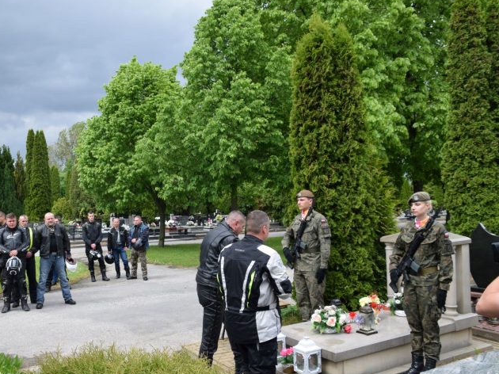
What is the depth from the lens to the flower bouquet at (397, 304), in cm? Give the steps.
Edge pixels: (397, 292), (400, 316)
True span across the line of sight ≈ 38.6 cm
Span in the image = √((400 − 397)² + (316 − 292)²) = 24 px
Focal length ≈ 430 px
Depth = focal length × true span / span in the image = 430 × 38.6 / 24 = 691.6 cm
